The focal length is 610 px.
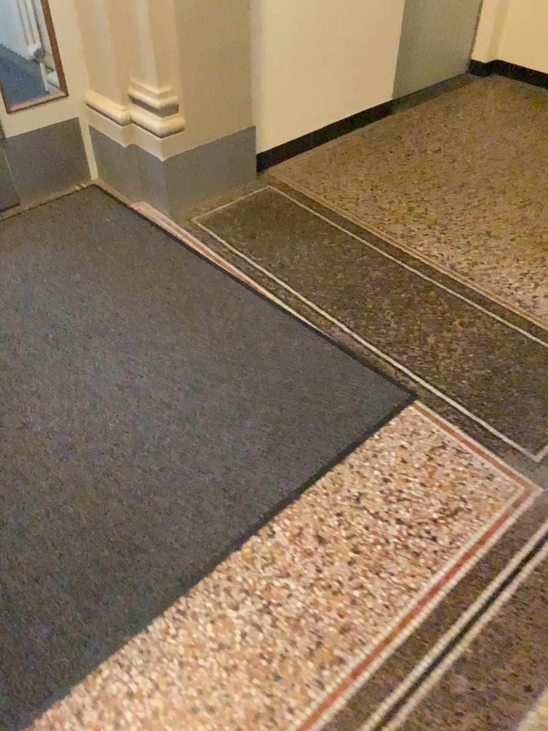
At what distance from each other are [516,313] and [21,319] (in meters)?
1.89

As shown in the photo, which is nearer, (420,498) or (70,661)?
(70,661)

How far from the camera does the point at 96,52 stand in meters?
2.68

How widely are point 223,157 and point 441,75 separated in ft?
6.35

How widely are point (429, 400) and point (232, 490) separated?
728mm

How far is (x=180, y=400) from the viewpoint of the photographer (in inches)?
79.6

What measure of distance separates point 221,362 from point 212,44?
4.57 ft

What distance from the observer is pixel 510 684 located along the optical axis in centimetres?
136

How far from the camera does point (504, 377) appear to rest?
211cm

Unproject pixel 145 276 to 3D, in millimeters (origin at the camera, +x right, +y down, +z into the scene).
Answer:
(-527, -368, 2519)

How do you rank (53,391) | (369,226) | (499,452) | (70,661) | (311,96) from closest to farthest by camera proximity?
1. (70,661)
2. (499,452)
3. (53,391)
4. (369,226)
5. (311,96)

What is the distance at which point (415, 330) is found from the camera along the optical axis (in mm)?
2297

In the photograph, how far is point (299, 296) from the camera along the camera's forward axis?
2438mm

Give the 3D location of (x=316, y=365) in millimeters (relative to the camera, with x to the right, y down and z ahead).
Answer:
(149, 1, 2146)

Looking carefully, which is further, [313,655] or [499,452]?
[499,452]

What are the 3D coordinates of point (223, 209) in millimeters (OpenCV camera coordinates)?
(-236, -737, 2888)

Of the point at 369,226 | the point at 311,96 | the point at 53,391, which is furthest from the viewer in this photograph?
the point at 311,96

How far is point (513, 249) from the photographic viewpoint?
8.78 feet

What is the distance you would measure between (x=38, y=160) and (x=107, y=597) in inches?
83.2

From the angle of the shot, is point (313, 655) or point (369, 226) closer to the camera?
point (313, 655)

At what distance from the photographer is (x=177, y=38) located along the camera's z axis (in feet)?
8.05

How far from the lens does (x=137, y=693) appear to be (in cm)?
139

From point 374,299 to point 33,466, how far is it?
4.57ft
